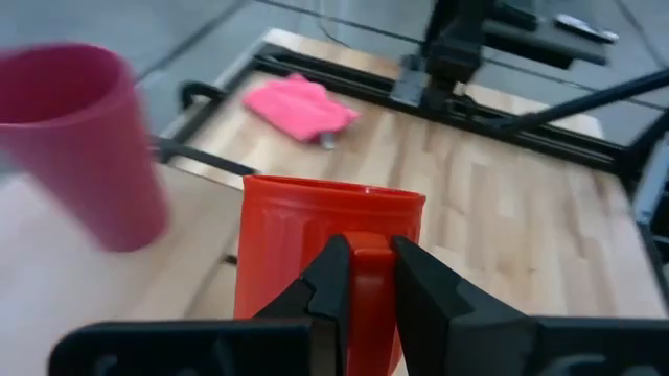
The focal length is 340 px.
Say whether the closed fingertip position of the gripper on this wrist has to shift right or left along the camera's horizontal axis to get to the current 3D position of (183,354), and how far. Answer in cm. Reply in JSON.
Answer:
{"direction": "left", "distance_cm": 2.6}

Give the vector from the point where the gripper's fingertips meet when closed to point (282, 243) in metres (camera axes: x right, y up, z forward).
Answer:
(-0.029, 0.001, 0.006)

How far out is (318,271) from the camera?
7.8 cm

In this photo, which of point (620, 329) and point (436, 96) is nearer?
point (620, 329)

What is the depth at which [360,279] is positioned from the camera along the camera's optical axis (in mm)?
90

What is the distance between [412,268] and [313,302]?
0.028 meters

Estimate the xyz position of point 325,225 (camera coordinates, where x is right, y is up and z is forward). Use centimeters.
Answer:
(-0.4, -1.1, 11.3)

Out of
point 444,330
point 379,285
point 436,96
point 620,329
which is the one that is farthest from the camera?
point 436,96

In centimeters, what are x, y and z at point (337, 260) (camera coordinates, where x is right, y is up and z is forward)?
(0.0, -1.7, 8.5)

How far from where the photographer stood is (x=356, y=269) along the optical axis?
8.9 centimetres

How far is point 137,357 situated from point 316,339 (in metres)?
0.019

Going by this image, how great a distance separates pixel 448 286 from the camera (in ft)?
0.231

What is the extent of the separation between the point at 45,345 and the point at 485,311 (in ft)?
1.067

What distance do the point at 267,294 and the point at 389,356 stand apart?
4.6 centimetres

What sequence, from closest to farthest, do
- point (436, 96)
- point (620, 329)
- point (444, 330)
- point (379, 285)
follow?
point (620, 329) → point (444, 330) → point (379, 285) → point (436, 96)

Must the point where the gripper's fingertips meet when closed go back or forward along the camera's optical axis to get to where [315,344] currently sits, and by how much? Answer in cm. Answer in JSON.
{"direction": "back", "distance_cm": 7.2}

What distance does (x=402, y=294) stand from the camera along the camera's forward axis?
0.273 ft

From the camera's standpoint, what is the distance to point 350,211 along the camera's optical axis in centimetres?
11.3

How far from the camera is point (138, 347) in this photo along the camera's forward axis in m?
0.035

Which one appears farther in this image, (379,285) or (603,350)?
(379,285)

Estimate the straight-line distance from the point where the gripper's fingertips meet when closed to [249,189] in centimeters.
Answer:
4.8

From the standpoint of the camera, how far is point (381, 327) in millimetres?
93

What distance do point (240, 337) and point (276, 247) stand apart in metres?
0.082

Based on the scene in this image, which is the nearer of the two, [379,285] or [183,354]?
[183,354]

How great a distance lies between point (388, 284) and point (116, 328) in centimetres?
6.8

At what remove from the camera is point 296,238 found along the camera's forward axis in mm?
114

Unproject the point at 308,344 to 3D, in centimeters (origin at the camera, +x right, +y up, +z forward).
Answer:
(-0.3, -1.6, 3.5)
